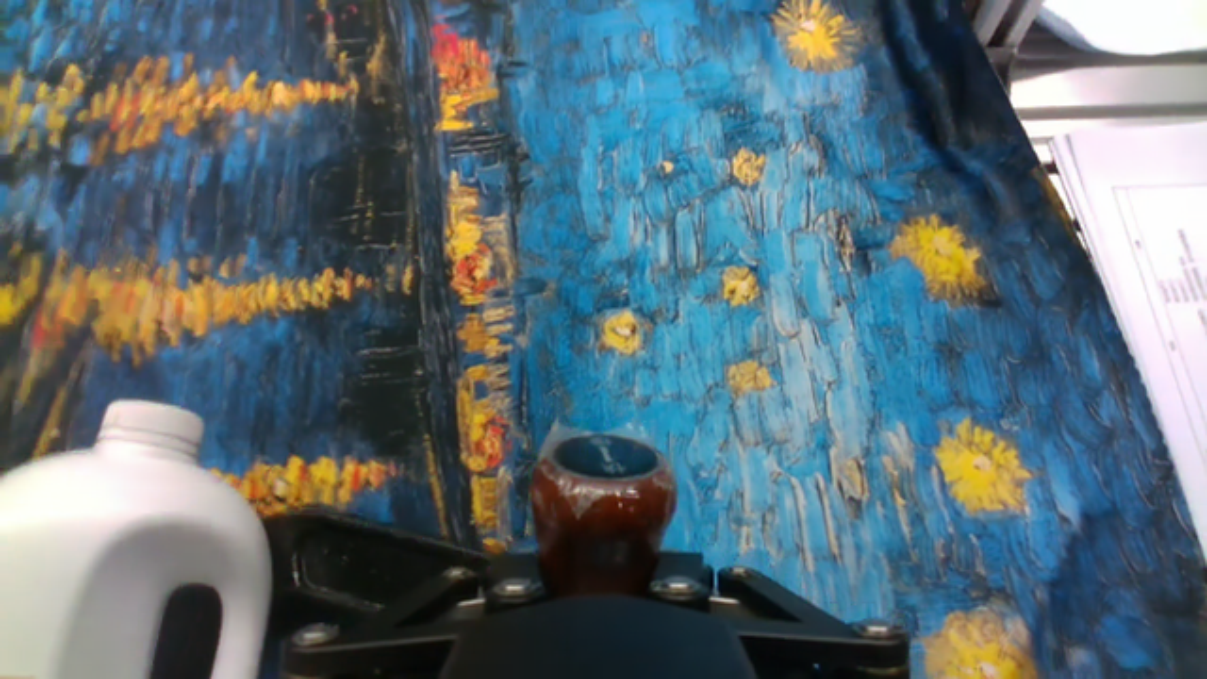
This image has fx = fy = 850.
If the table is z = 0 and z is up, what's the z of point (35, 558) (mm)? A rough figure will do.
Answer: 112 millimeters
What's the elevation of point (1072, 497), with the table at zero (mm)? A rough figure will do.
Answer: 0 millimeters
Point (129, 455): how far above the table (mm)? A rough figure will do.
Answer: 85 millimeters
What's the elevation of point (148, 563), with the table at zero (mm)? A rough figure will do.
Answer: 87 millimeters
